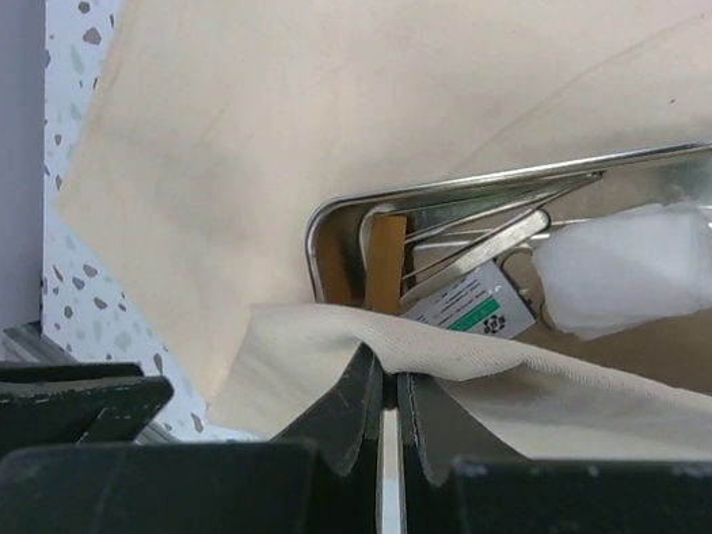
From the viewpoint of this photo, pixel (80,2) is 413 mm away.
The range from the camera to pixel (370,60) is 294 mm.
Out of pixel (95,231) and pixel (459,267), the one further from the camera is pixel (95,231).
